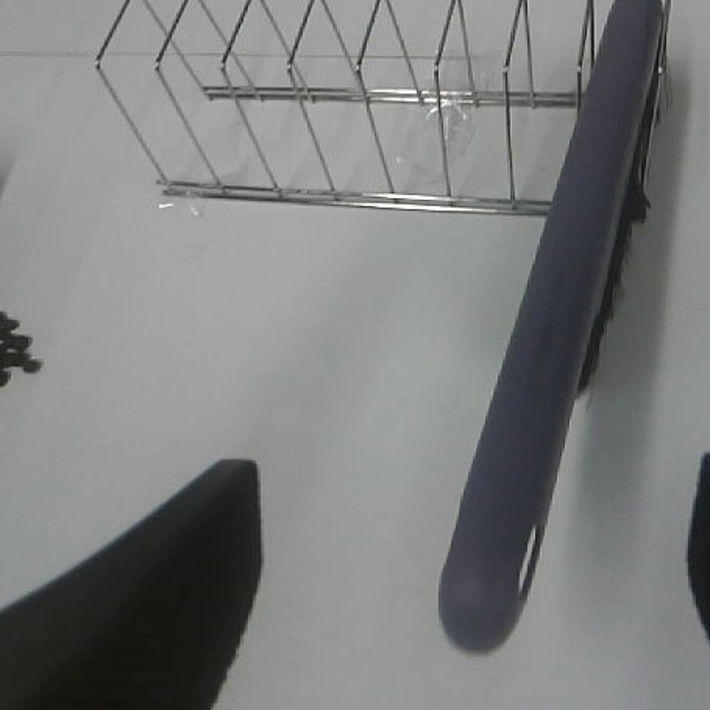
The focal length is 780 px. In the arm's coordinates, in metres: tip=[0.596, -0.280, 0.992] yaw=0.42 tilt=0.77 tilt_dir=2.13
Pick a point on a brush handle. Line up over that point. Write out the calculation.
Brush handle: pixel (515, 461)
Going straight down, the gripper lands at: (516, 573)
Gap right in the image ≈ 0.000 m
Gap up in the image ≈ 0.035 m
Image right, in the arm's axes = (cos(yaw), sin(yaw)) = (cos(0.42), sin(0.42)) = (0.913, 0.408)
Image up, in the arm's axes = (-sin(yaw), cos(yaw)) = (-0.408, 0.913)
Move = gap right × image right + gap up × image up = 0.000 × (0.913, 0.408) + 0.035 × (-0.408, 0.913) = (-0.014, 0.032) m
New position = tip + move = (0.596, -0.280) + (-0.014, 0.032) = (0.582, -0.248) m
Distance to move = √((-0.014)² + 0.032²) = 0.035 m
Lined up before moving (within 0.02 m)? 0.035 ≥ 0.02, so no
